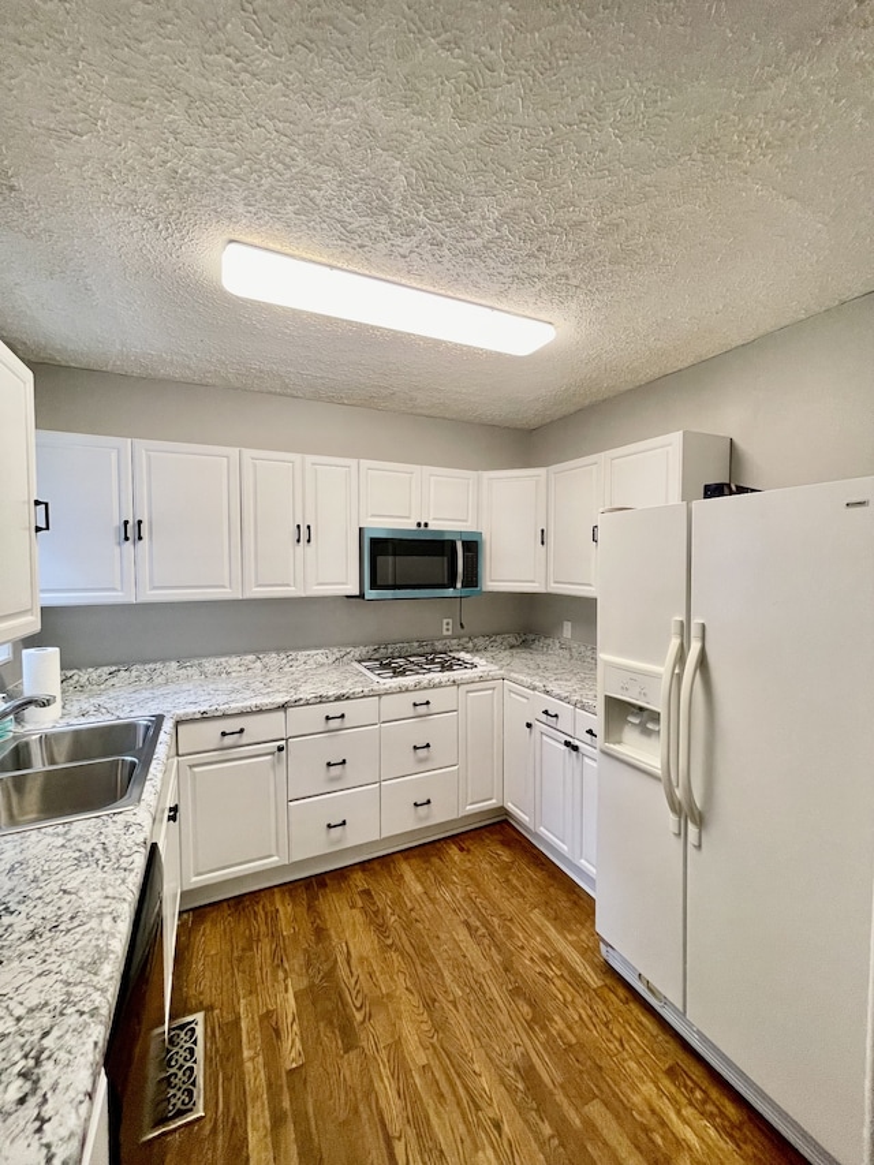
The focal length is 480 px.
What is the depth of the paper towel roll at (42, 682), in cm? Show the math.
Opposite edges: (41, 647), (43, 727)
Actual span: about 31.7 cm
Span in the image = sqrt((43 - 41)^2 + (727 - 647)^2) = 80 px
Distance = focal length * actual span / span in the image = 480 * 31.7 / 80 = 190.2 cm
